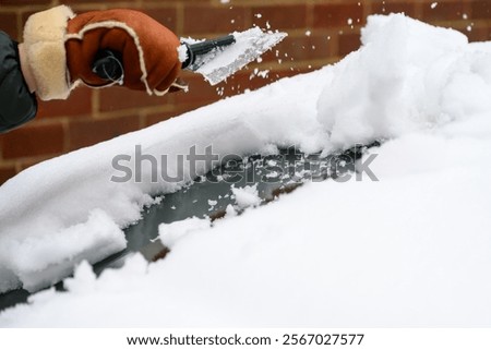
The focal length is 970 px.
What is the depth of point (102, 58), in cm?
105.9
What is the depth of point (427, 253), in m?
0.874
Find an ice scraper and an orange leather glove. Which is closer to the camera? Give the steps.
Ice scraper: at (206, 56), depth ~ 116.1 cm
Orange leather glove: at (93, 36), depth ~ 104.5 cm
Compare the depths: 104.5 < 116.1
Closer to the camera: orange leather glove
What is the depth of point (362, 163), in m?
1.043
